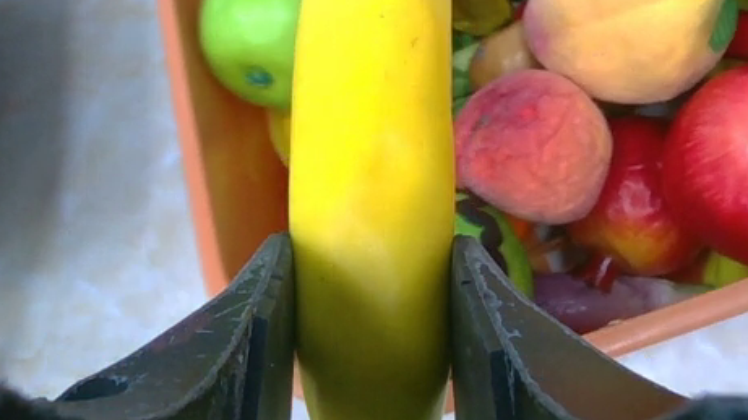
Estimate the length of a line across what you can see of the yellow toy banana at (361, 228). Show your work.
Physical size ~ 3.2 cm
Endpoints: (289, 228), (453, 228)
Apparent size = 453 - 289 = 164 px
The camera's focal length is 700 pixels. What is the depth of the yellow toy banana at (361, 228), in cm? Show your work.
Depth = focal length * physical size / apparent size = 700 * 3.2 / 164 = 13.7 cm
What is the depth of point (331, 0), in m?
0.153
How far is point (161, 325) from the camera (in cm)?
43.6
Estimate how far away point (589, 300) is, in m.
0.326
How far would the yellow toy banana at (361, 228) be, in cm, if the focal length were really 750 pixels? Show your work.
Depth = focal length * physical size / apparent size = 750 * 3.2 / 164 = 14.6 cm
